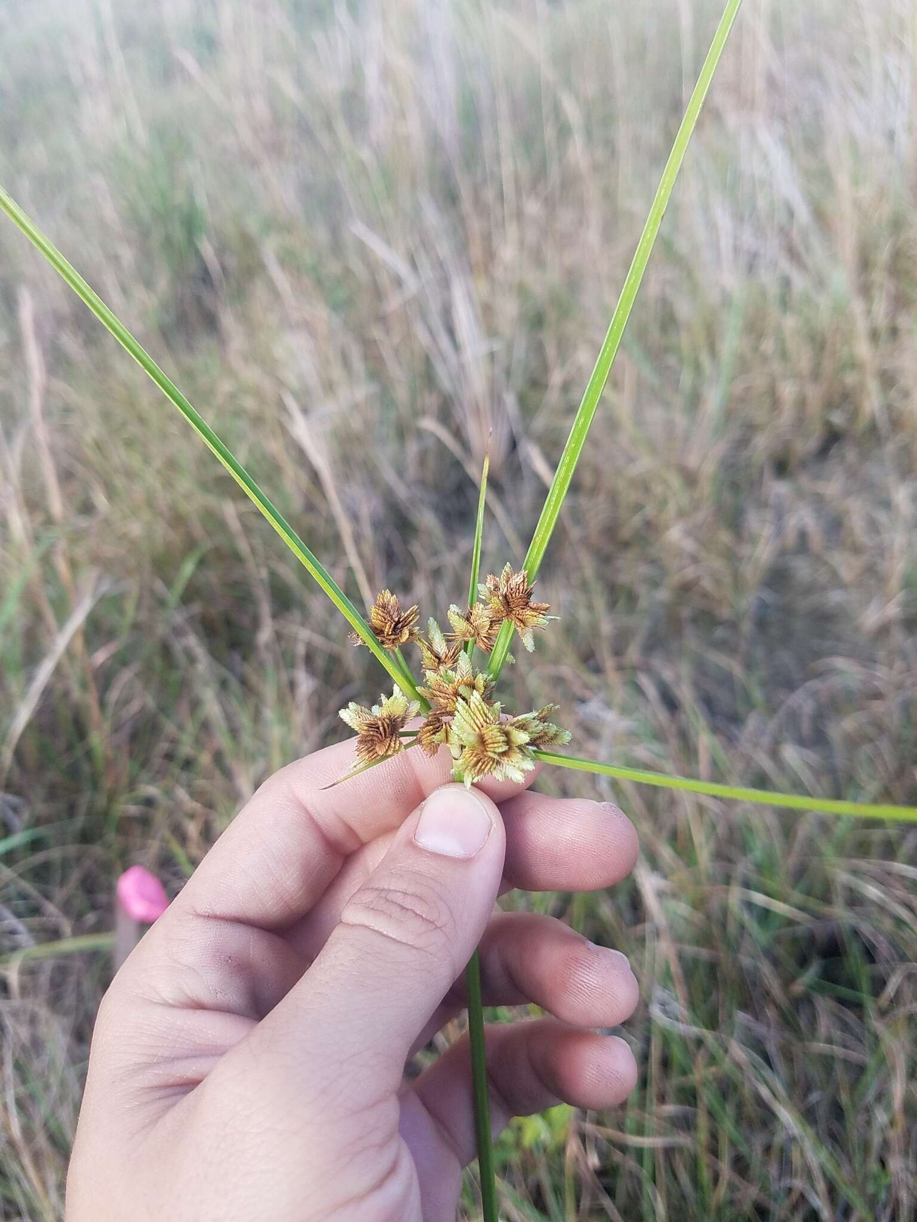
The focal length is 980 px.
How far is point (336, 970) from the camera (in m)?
0.190
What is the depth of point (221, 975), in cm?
22.9
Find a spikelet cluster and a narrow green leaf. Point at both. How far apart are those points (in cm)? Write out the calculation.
Spikelet cluster: at (457, 687), depth ≈ 19.5 cm
Narrow green leaf: at (477, 540), depth ≈ 18.4 cm
Difference in the image plane ≈ 2.9 cm
Depth difference = 19.5 − 18.4 = 1.1 cm
Distance = √(difference in the image plane² + depth difference²) = √(2.9² + 1.1²) = 3.1 cm
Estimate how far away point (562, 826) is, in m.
0.257
